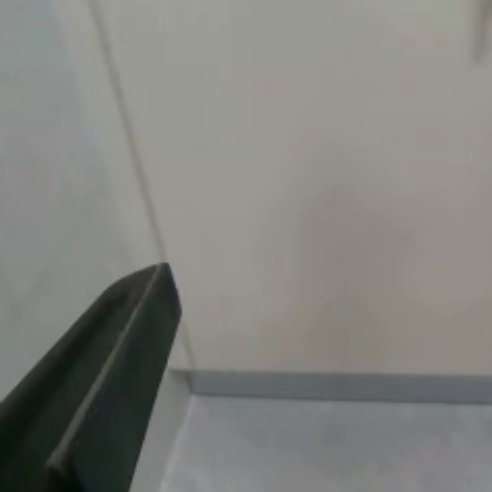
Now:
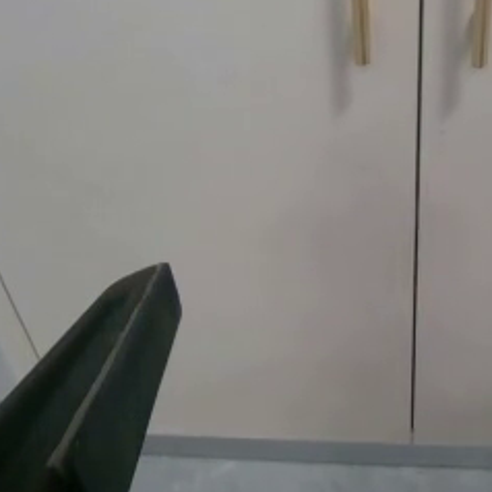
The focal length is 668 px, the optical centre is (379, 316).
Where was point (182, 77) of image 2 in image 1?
[348, 29]
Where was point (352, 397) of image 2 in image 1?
[457, 330]
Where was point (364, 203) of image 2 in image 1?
[491, 144]
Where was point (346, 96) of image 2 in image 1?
[487, 45]
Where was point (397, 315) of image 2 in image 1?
out of view
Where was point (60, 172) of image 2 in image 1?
[227, 116]
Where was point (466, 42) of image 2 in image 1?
out of view
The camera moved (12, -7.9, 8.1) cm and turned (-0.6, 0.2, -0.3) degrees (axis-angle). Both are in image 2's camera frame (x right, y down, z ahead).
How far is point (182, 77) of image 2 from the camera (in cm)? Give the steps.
Match in image 1: (348, 29)
Lens distortion: small
Corrected for the turn = (348, 29) rotated by (0.6, -0.2, 0.3) degrees = (347, 20)
Parallax in x = 347 − 182 = 165 px
Pixels from centre = 347 − 379 = -32 px
Depth = (focal length × move right − pixels from centre × move ahead) / parallax = (668 × 12 − (-32) × 8.1) / 165 = (8016 − (-259.2)) / 165 = 8275.2 / 165 = 50.2 cm
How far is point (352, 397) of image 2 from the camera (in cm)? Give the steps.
Match in image 1: (457, 330)
Lens distortion: small
Corrected for the turn = (457, 330) rotated by (0.6, -0.2, 0.3) degrees = (455, 323)
Parallax in x = 455 − 352 = 103 px
Pixels from centre = 455 − 379 = 76 px
Depth = (focal length × move right − pixels from centre × move ahead) / parallax = (668 × 12 − 76 × 8.1) / 103 = (8016 − 615.6) / 103 = 7400.4 / 103 = 71.8 cm
